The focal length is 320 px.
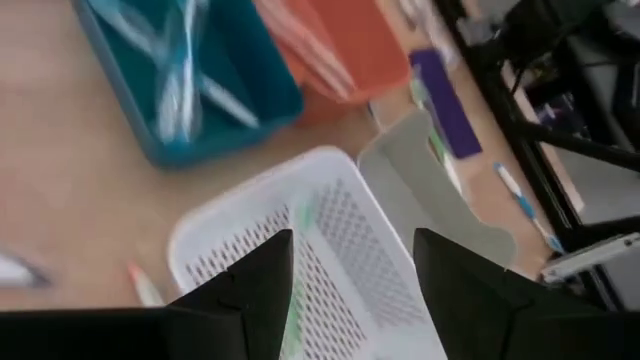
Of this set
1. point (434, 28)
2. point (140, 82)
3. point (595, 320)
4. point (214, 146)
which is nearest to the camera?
point (595, 320)

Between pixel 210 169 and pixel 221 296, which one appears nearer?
pixel 221 296

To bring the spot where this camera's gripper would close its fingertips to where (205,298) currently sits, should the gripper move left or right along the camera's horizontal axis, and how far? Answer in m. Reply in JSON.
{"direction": "left", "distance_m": 0.033}

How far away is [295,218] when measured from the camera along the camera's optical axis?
29.2cm

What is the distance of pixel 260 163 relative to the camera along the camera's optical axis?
305 millimetres

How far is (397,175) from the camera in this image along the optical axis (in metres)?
0.394

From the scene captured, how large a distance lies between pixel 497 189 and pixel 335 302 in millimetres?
360

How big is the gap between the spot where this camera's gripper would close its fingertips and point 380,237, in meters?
0.143

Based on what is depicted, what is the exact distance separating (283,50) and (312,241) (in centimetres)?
20.9

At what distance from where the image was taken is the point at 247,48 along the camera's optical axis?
0.959ft

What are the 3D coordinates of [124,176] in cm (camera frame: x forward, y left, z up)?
(23.8, 14.6, 0.5)

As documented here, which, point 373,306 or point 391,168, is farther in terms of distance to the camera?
point 391,168

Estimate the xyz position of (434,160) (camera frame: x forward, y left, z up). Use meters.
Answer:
(0.357, -0.123, 0.025)

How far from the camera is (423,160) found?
36.5 cm

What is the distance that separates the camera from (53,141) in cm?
22.1

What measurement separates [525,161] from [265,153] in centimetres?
48.9

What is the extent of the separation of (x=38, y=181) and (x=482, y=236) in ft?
1.325

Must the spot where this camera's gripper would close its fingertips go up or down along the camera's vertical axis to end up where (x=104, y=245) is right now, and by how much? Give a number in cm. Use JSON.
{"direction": "down", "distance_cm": 2.3}

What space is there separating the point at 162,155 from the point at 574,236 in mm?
643

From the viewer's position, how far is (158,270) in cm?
23.1

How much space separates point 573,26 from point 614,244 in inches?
13.48

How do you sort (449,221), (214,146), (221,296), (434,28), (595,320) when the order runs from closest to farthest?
(595,320), (221,296), (214,146), (449,221), (434,28)

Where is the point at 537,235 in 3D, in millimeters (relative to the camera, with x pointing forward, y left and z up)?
(536, -358, -87)

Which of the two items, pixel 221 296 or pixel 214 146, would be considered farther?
pixel 214 146

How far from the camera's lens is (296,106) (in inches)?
10.66

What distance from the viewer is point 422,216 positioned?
15.47 inches

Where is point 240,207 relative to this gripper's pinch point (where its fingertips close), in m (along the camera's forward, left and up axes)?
(0.110, 0.066, 0.003)
